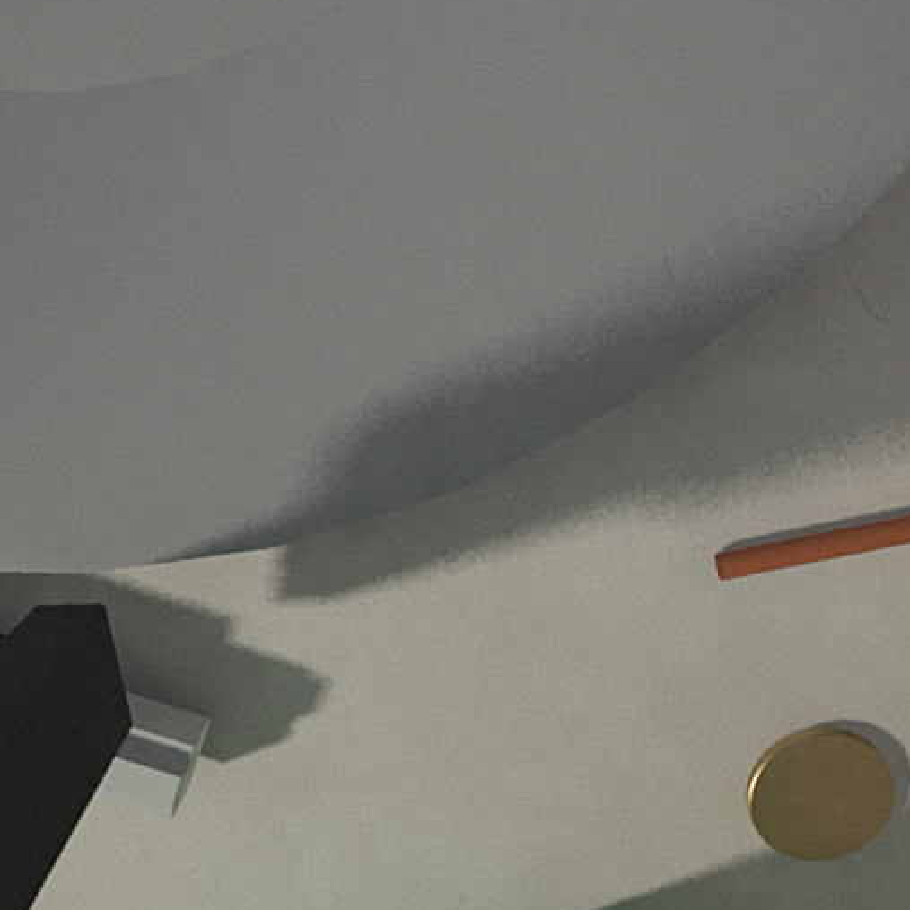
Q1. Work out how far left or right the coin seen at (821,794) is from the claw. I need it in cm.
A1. Right by 4.3 cm.

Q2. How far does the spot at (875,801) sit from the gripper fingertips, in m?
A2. About 0.061 m.

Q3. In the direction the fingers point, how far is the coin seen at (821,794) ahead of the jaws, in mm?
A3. About 11 mm.

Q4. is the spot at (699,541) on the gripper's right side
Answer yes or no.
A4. Yes.

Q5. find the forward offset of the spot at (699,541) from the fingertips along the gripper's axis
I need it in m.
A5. About 0.018 m.

